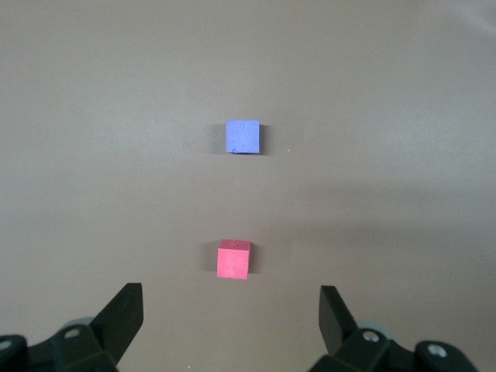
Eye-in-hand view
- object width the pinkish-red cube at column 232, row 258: 63 millimeters
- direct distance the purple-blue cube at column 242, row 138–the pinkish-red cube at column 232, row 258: 229 millimeters
